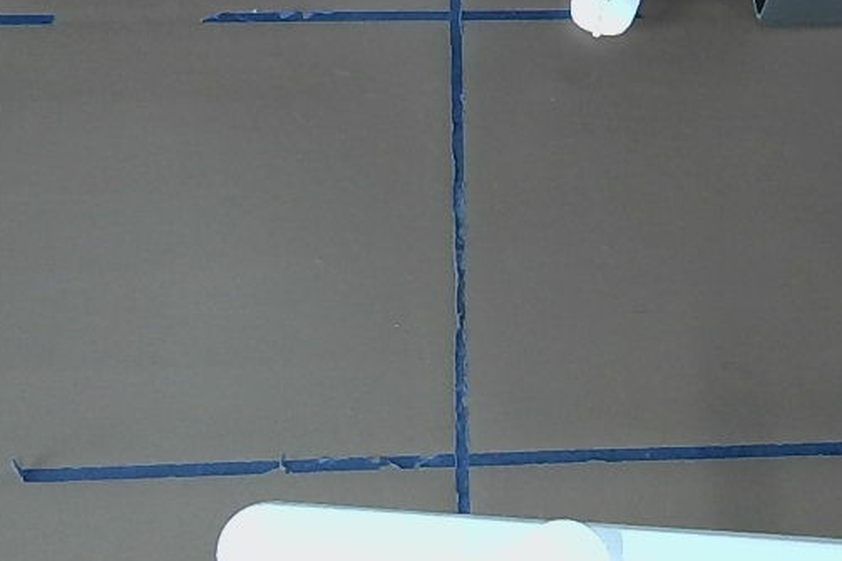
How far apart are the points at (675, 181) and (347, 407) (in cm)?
32.1
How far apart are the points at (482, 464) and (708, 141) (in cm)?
33.5
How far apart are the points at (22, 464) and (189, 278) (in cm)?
17.9
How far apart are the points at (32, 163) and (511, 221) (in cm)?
38.3
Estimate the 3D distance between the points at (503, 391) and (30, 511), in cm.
34.2
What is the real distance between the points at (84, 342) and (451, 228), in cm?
28.8
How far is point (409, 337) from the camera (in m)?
0.88
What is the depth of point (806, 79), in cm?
98.4
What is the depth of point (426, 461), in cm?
83.7
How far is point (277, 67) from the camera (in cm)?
96.7
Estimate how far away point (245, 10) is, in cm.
98.6
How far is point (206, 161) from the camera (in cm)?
92.7
